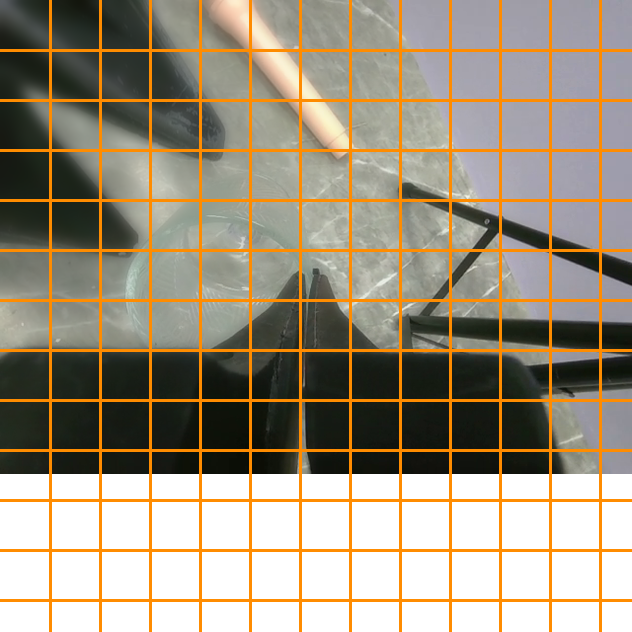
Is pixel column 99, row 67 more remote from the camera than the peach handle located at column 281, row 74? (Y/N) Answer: N.
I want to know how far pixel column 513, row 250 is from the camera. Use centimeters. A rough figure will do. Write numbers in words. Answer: Fifty-two centimetres.
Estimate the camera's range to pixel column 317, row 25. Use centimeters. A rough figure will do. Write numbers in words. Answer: Forty-eight centimetres.
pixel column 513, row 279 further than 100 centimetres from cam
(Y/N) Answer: N.
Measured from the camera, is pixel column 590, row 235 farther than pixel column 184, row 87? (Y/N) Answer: Y.
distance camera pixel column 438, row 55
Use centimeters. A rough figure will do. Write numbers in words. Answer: Fifty-one centimetres.
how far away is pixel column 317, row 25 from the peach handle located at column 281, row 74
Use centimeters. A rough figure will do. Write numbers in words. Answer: Eleven centimetres.
